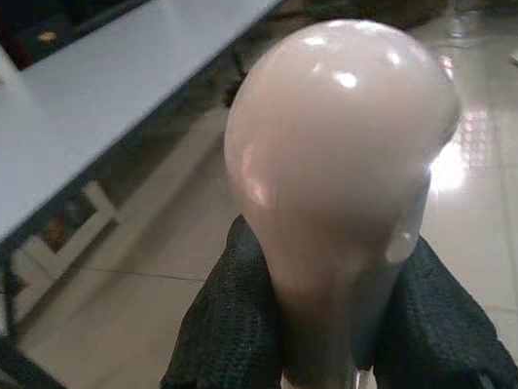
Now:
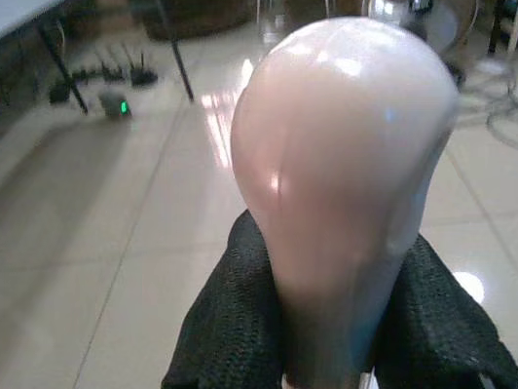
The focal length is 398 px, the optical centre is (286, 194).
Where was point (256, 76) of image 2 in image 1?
moved
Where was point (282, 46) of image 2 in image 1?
moved
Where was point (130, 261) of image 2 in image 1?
hidden
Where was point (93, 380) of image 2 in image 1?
out of view
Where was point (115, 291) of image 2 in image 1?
hidden
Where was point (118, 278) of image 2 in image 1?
hidden
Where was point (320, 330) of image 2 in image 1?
on the gripper
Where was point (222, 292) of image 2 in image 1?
on the gripper
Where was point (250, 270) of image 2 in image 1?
on the gripper
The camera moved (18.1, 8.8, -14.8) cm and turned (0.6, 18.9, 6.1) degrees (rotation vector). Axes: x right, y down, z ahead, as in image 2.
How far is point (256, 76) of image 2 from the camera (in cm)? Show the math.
In image 1: it moved, so can't triangulate
Depth by eye ≈ 7.3 cm
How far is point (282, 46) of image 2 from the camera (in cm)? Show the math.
In image 1: it moved, so can't triangulate
Depth by eye ≈ 7.3 cm
